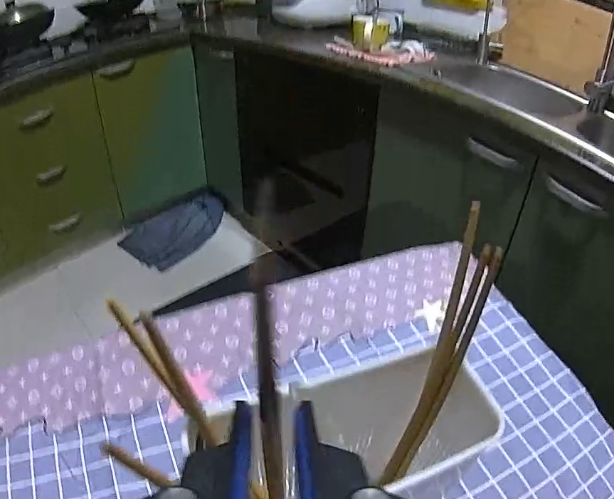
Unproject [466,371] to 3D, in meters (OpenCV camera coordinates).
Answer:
(0.083, 0.060, 0.208)

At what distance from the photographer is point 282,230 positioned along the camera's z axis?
1598 mm

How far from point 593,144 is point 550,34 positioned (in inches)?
21.49

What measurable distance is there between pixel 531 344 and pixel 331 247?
0.99 m

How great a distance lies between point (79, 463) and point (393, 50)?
3.585 feet

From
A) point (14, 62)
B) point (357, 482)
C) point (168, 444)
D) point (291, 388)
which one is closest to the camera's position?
point (357, 482)

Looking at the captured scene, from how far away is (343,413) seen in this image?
0.700 feet

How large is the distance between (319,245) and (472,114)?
0.76 metres

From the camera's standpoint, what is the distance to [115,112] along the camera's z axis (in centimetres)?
143.9

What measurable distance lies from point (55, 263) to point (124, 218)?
1.130 feet

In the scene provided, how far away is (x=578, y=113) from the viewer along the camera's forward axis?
873 millimetres

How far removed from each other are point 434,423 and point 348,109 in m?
0.95

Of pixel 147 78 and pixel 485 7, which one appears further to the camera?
pixel 147 78

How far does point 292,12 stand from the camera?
1.32 m

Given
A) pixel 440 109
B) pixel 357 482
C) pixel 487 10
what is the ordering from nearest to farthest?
1. pixel 357 482
2. pixel 440 109
3. pixel 487 10

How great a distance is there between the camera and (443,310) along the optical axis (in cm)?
46.8

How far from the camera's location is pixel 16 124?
3.915 feet

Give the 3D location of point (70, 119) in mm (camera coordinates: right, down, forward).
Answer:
(-809, -482, 1334)

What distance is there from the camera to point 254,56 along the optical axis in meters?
1.27

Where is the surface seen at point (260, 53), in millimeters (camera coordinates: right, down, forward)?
(-129, -598, 1227)

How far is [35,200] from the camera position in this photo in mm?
1379

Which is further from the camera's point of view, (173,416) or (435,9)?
(435,9)

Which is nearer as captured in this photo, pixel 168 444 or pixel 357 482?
pixel 357 482
